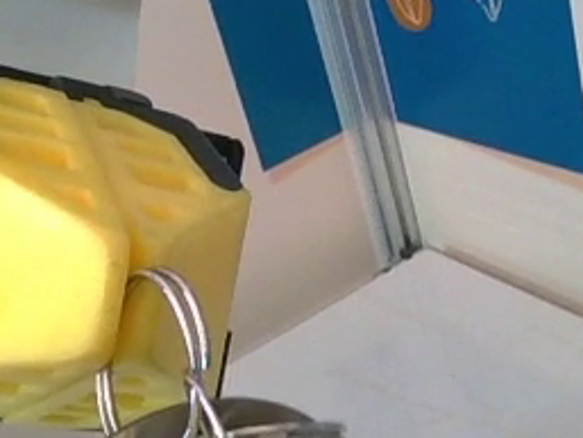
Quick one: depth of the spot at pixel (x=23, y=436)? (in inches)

32.1

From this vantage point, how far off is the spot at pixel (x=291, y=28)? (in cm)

85.6

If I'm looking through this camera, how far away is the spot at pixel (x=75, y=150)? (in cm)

12.7

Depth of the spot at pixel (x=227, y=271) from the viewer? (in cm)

12.8

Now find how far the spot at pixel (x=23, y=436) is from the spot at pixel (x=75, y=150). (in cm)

75.2

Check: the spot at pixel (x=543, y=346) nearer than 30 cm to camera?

no

